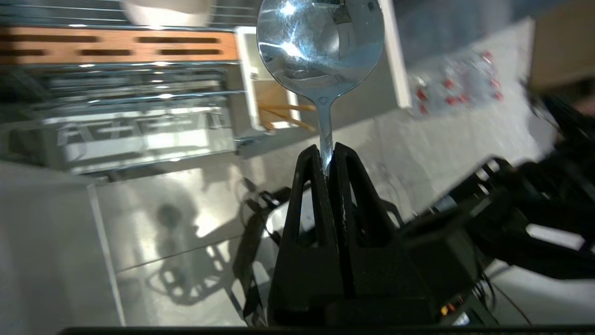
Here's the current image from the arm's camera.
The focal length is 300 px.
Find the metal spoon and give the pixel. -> (320,51)
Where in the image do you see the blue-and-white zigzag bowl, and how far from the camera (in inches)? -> I can't tell, because I don't see any blue-and-white zigzag bowl.
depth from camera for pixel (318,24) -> I'd say 4.6 inches.
